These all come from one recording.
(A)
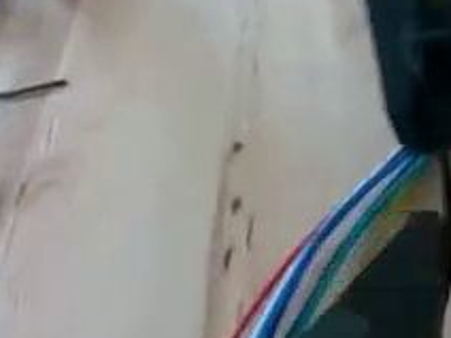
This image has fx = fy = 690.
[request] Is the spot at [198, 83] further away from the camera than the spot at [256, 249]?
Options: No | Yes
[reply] Yes
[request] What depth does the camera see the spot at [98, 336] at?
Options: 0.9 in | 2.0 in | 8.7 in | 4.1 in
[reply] 8.7 in
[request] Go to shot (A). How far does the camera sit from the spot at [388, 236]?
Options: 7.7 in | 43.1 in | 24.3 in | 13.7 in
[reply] 7.7 in
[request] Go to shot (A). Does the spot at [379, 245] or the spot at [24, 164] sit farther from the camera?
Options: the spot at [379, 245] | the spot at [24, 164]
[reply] the spot at [24, 164]
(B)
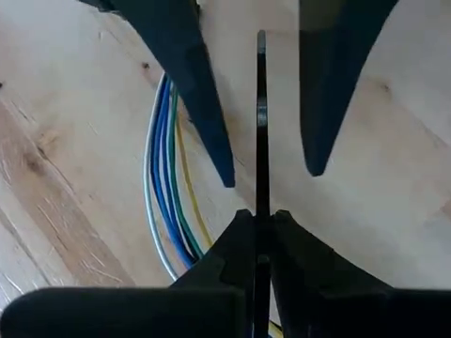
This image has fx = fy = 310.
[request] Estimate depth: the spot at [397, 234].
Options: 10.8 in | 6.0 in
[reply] 6.0 in
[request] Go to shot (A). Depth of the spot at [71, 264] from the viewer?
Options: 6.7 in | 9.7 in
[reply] 9.7 in
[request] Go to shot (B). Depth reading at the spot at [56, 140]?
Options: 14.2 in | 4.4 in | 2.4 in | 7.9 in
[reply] 7.9 in
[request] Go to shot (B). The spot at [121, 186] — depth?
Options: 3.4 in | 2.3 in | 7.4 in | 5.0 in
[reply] 7.4 in
